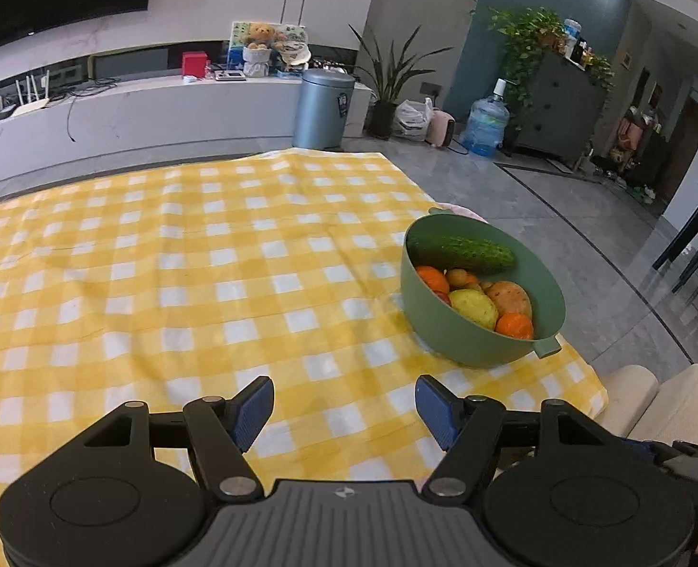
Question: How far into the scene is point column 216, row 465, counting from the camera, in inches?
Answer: 2.5

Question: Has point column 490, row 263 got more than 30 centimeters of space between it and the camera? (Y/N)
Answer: Y.

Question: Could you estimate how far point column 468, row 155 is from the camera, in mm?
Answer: 2161

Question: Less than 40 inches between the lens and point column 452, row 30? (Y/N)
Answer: N.

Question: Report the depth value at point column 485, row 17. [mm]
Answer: 1784

